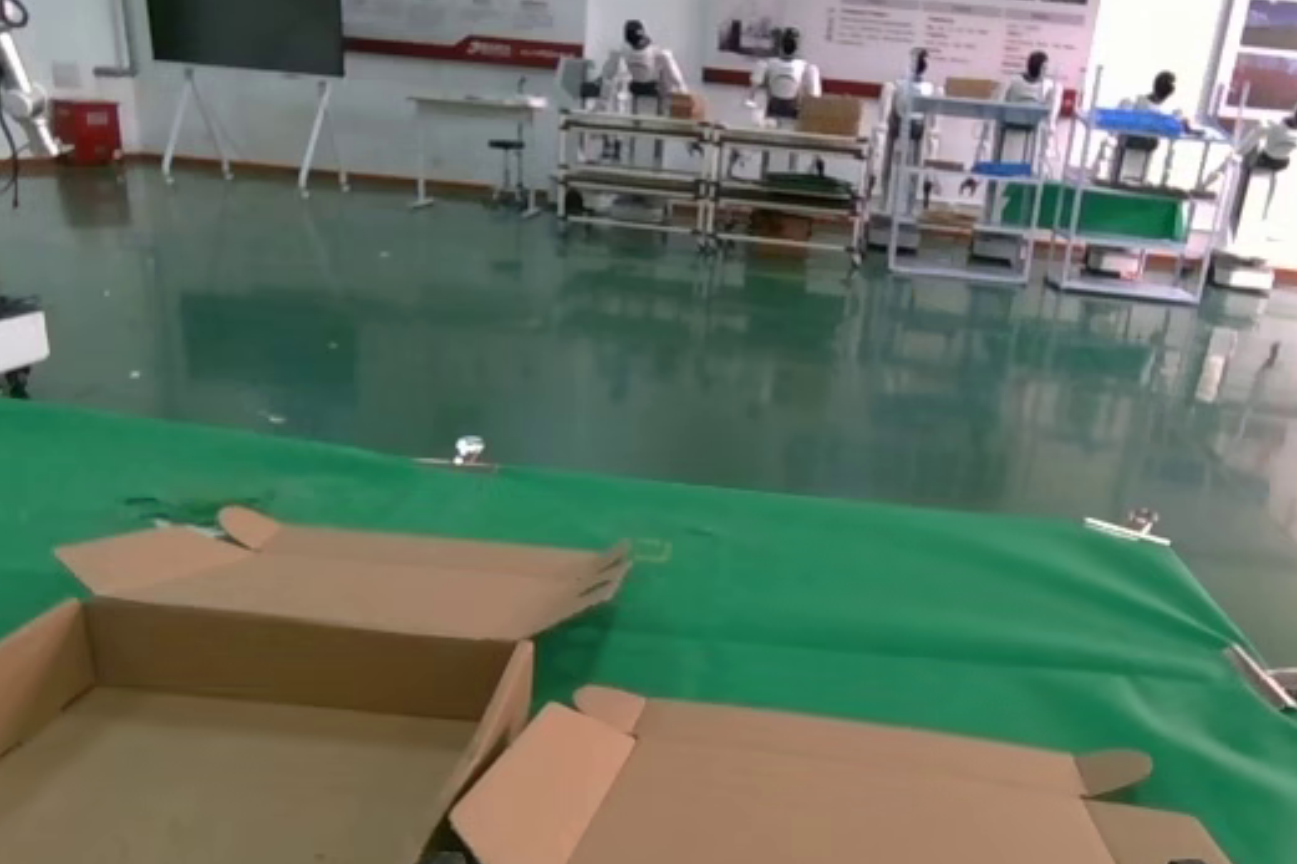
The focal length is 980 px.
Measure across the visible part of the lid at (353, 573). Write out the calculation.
Actual span ≈ 30.8 cm
Edge pixels: (69, 546), (609, 599)
Apparent span = √((609 − 69)² + (599 − 546)²) = 543 px
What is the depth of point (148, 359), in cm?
334.1
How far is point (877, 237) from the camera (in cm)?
580.3
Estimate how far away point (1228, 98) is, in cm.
582.3
